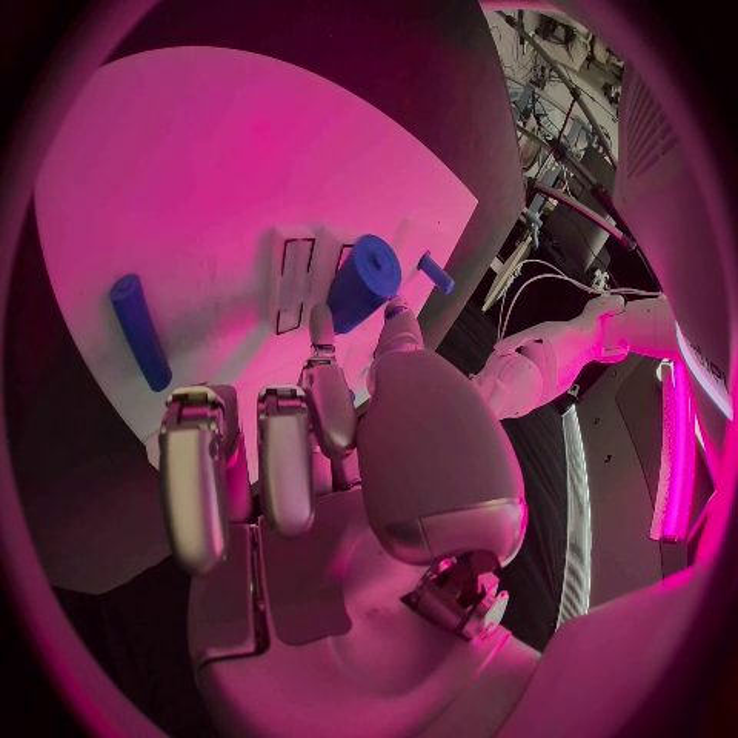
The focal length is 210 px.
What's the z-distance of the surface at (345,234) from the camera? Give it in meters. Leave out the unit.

0.118

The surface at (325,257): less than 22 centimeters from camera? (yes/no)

yes

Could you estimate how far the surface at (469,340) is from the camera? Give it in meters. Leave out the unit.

1.684

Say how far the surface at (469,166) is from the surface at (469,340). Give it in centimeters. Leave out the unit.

172.4

